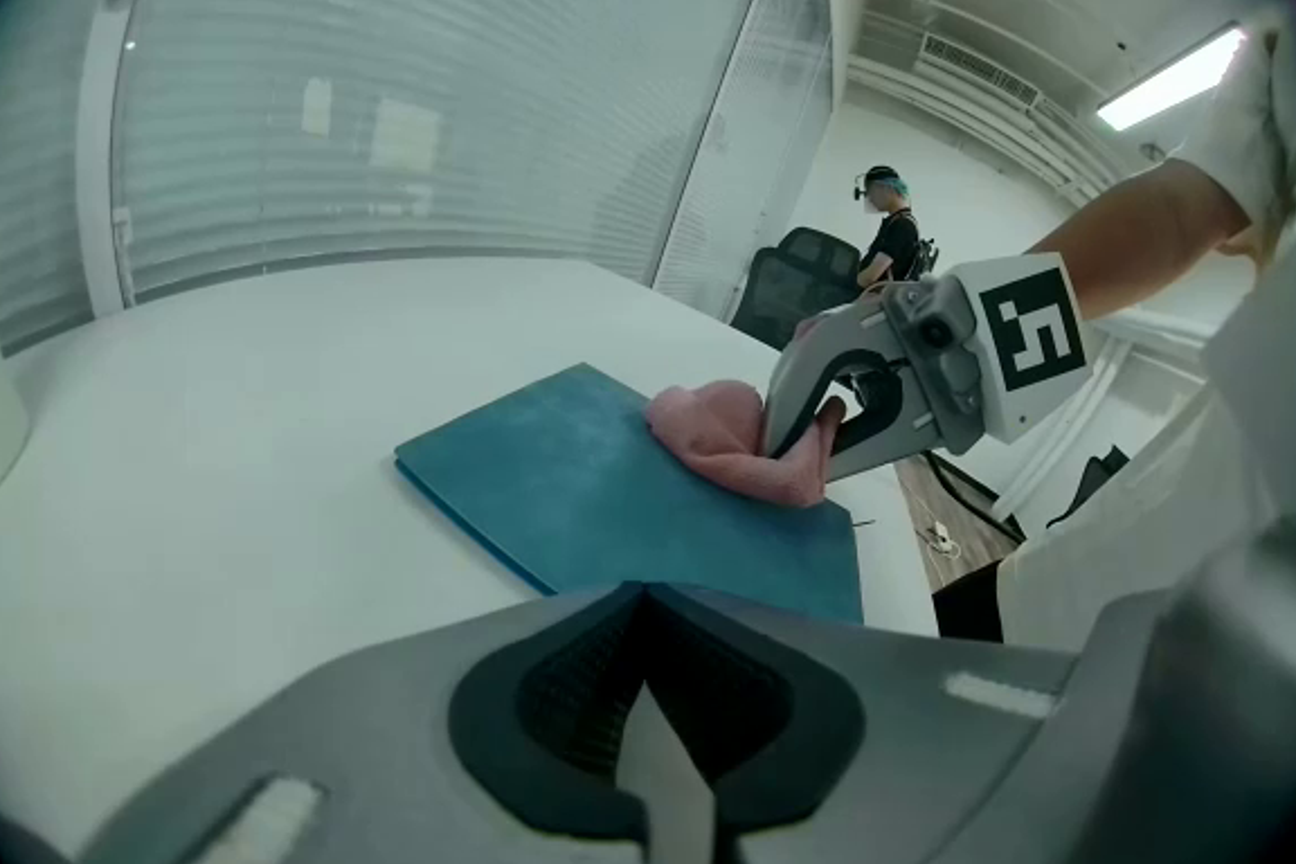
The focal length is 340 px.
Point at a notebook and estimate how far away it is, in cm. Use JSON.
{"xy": [581, 489], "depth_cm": 14.9}
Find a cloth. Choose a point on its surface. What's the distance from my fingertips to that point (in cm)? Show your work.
Where the fingertips would meet: pixel (658, 578), depth ≈ 11.0 cm
Cloth: pixel (707, 433), depth ≈ 18.6 cm
Ahead = object depth - fingertip depth = 18.6 - 11.0 = 7.6 cm
Right of the fingertips ≈ 3.2 cm
Down from the fingertips ≈ -4.8 cm
Distance = √(ahead² + right² + down²) = √(7.6² + 3.2² + (-4.8)²) = 9.5 cm
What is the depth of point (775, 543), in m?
0.159
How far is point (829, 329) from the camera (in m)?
0.173
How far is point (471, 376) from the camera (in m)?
0.201
